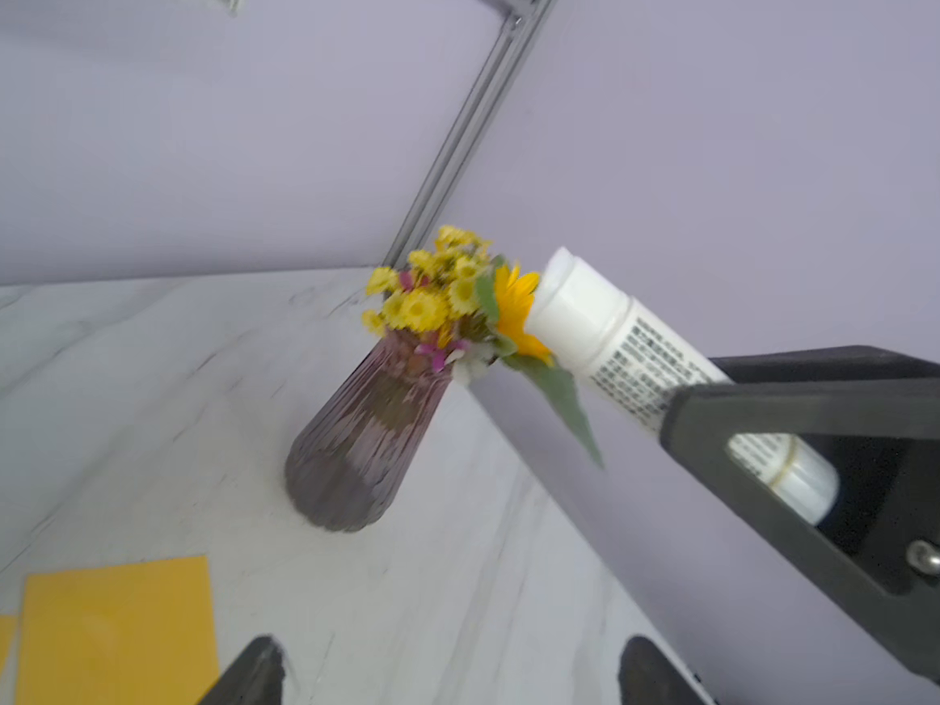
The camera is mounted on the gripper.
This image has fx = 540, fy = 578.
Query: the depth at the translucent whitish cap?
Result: 14.0 centimeters.
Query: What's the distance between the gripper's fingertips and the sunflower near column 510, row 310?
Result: That's about 26.4 centimeters.
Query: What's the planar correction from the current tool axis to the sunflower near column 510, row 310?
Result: The alignment correction needed for the sunflower near column 510, row 310 in the gripper's own frame is 3.4 centimeters right and 4.2 centimeters down.
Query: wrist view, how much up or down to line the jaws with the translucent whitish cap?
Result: Move 3.6 centimeters up.
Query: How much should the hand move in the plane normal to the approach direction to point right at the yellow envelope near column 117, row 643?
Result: Move the gripper 21.9 centimeters left and 22.4 centimeters down.
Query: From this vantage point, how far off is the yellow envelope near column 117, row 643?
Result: About 35.1 centimeters from the camera.
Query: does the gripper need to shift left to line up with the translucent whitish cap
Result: Nope
